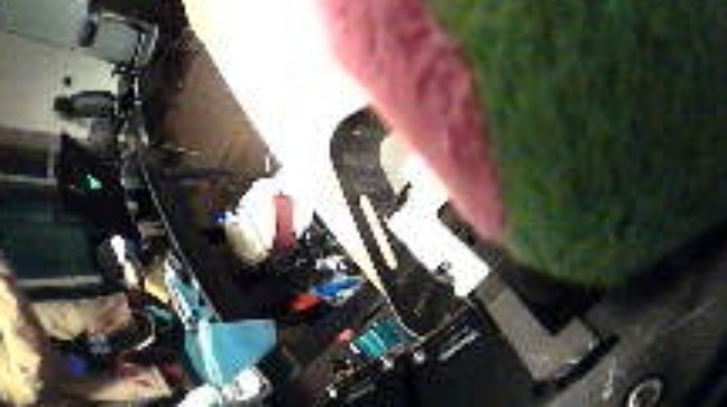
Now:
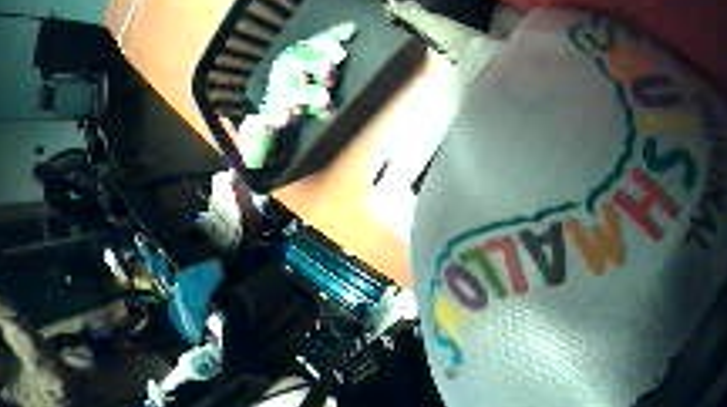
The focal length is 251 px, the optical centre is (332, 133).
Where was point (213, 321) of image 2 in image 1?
[245, 376]
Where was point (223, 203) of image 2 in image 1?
[258, 214]
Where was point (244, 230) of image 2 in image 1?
[273, 248]
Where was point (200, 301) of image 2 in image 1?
[237, 359]
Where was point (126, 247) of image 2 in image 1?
[142, 242]
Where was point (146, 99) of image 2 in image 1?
[191, 63]
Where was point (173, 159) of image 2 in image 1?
[204, 135]
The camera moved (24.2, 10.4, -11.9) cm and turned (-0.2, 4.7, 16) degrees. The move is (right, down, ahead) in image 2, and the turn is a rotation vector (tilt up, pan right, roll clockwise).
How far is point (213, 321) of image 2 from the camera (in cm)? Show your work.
Same point in image 1: (245, 376)
Lens distortion: too large to triangulate
Depth by eye ≈ 51.1 cm
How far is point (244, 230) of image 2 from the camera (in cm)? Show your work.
Same point in image 1: (273, 248)
Lens distortion: too large to triangulate
Depth by eye ≈ 115.5 cm
